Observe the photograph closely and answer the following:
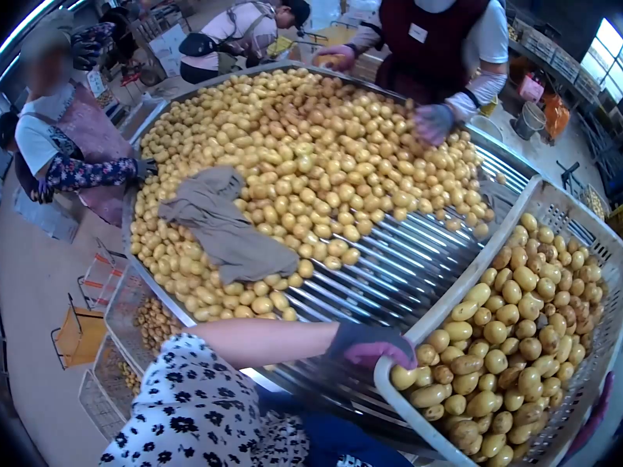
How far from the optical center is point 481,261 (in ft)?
0.942

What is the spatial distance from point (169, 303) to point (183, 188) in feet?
1.044

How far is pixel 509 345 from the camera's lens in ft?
0.823

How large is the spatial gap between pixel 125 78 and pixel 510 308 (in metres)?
3.349

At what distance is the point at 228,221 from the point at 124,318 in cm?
90.6

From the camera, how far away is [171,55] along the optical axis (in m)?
2.095

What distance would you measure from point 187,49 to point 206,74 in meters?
0.228

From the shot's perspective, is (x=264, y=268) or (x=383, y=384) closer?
(x=383, y=384)

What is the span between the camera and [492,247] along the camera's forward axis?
295 millimetres

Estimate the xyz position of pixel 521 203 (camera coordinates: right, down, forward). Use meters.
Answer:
(0.380, -0.052, 0.308)

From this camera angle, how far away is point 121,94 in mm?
1712

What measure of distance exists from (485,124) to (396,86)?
1293 mm

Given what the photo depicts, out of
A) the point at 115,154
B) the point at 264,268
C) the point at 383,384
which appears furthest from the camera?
the point at 115,154

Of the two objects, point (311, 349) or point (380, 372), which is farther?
point (311, 349)

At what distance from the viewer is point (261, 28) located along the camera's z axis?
93.4cm

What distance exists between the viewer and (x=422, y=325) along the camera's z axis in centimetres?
27.2

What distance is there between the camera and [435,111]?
1.749 ft

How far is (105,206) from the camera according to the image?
62.6 cm

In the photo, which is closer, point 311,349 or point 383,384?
point 383,384

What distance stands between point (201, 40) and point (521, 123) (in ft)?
10.552

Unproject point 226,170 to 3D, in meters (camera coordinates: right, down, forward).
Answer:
(-0.220, -0.163, 0.581)

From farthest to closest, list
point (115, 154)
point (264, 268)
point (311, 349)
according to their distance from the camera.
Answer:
point (115, 154) → point (264, 268) → point (311, 349)

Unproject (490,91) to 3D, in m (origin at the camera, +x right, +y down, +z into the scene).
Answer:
(0.539, -0.428, 0.476)
